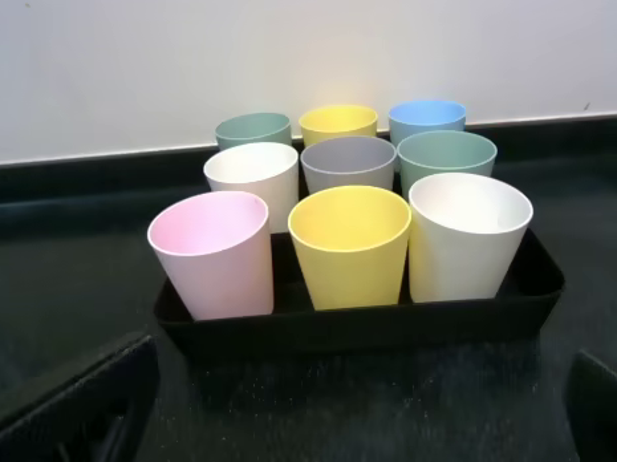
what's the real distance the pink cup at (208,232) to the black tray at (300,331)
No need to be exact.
The distance separating the pink cup at (208,232) and the black tray at (300,331) is roughly 88 millimetres.

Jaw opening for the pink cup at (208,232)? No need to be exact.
The pink cup at (208,232) has a width of 63 millimetres.

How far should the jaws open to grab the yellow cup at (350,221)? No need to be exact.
The real-world width of the yellow cup at (350,221) is close to 61 millimetres.

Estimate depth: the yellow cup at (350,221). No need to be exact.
The camera sees the yellow cup at (350,221) at a depth of 286 millimetres.

